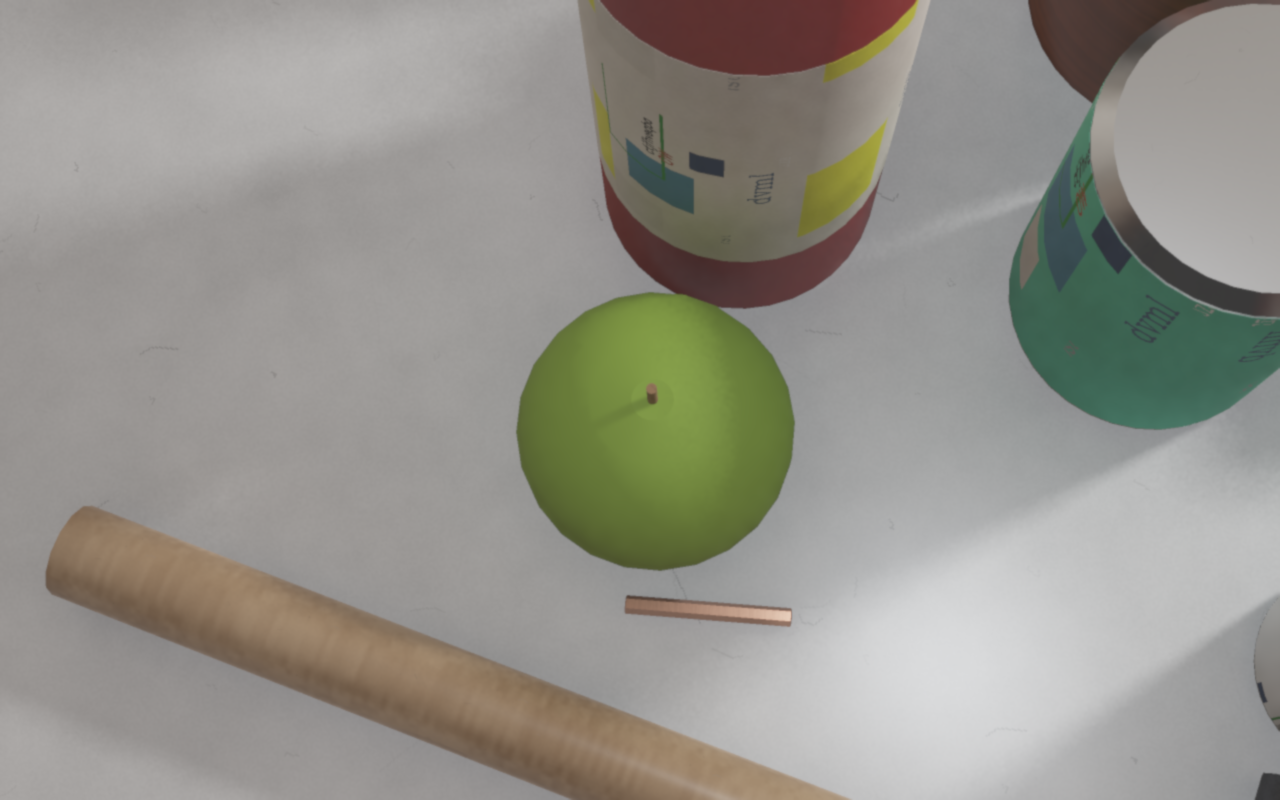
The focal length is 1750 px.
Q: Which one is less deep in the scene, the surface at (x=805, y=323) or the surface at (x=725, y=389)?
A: surface at (x=725, y=389)
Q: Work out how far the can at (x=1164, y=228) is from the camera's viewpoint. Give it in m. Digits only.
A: 0.367
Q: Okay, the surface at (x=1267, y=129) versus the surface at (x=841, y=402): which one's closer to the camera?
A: surface at (x=1267, y=129)
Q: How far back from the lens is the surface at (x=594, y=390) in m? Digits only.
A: 0.412
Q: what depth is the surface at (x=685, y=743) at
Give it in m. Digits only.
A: 0.432
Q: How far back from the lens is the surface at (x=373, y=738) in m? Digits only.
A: 0.455
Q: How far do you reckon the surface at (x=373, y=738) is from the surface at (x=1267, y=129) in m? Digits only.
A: 0.263
